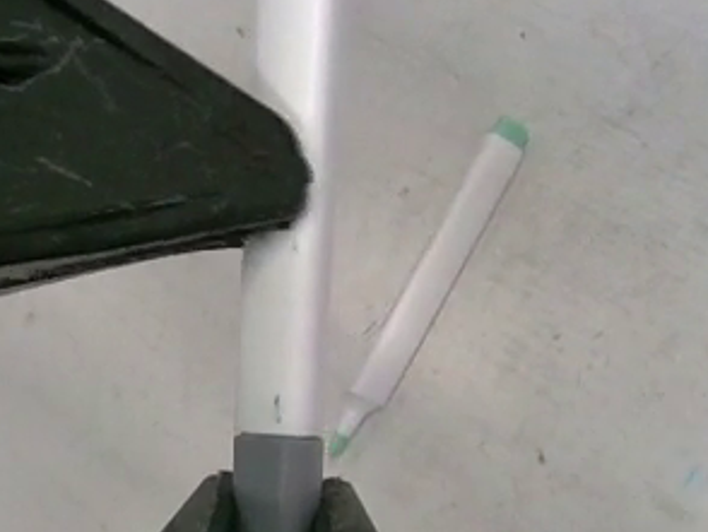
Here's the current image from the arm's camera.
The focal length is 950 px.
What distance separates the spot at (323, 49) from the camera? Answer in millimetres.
The spot at (323, 49) sits about 128 mm away.

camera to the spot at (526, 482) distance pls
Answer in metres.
Somewhere near 0.261 m.

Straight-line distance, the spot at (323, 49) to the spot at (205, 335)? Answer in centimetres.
It's about 20.4 cm.

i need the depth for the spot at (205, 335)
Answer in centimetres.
It's about 32.0 cm away.

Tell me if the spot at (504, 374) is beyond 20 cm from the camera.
Yes.

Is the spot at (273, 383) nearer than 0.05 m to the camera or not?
No.

